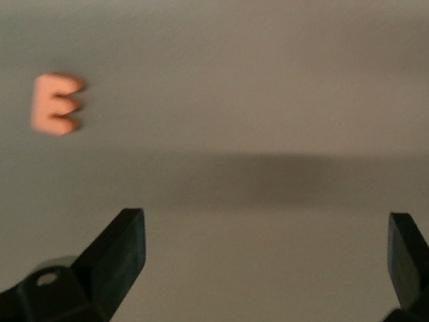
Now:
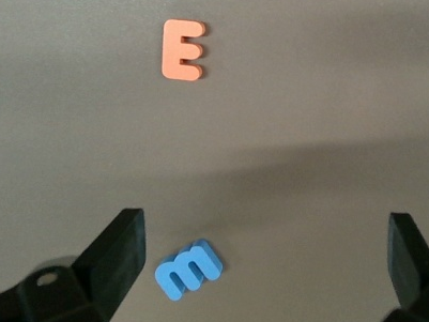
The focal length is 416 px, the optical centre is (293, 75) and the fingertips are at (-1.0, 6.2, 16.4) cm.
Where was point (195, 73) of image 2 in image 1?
[67, 126]
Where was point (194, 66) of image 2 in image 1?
[66, 120]
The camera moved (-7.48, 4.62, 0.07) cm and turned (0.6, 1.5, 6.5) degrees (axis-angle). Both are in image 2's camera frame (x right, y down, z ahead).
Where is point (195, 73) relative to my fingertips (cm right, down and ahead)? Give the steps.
In image 1: (67, 126)
Lens distortion: small
Without the rotation = (67, 126) rotated by (-0.6, -1.5, -6.5) degrees = (60, 158)
Shift in x = 60 - 195 = -135 px
Pixels from centre = 60 - 293 = -233 px
Depth = (focal length * move right - pixels from centre * move ahead) / shift = (416 * (-7.48) - (-233) * 0.07) / (-135) = (-3111.68 - (-16.31)) / (-135) = -3095.37 / (-135) = 22.9 cm
Right of the camera = (x - centre x) * depth / focal length = (195 - 293) * 22.9 / 416 = -5.4 cm
Down from the camera = (y - centre y) * depth / focal length = (73 - 75) * 22.9 / 416 = -0.1 cm
Offset = (right, down, depth) - fingertips = (-5.4, -0.1, 22.9) - (-1.0, 6.2, 16.4) = (-4.4, -6.3, 6.5) cm
Between the fingers? no
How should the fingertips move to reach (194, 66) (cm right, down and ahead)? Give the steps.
In image 1: (66, 120)
Lens distortion: small
Without the rotation = (66, 120) rotated by (-0.6, -1.5, -6.5) degrees = (58, 152)
Shift in x = 58 - 194 = -136 px
Pixels from centre = 58 - 293 = -235 px
Depth = (focal length * move right - pixels from centre * move ahead) / shift = (416 * (-7.48) - (-235) * 0.07) / (-136) = (-3111.68 - (-16.45)) / (-136) = -3095.23 / (-136) = 22.8 cm
Right of the camera = (x - centre x) * depth / focal length = (194 - 293) * 22.8 / 416 = -5.4 cm
Down from the camera = (y - centre y) * depth / focal length = (66 - 75) * 22.8 / 416 = -0.5 cm
Offset = (right, down, depth) - fingertips = (-5.4, -0.5, 22.8) - (-1.0, 6.2, 16.4) = (-4.4, -6.7, 6.4) cm
Between the fingers? no
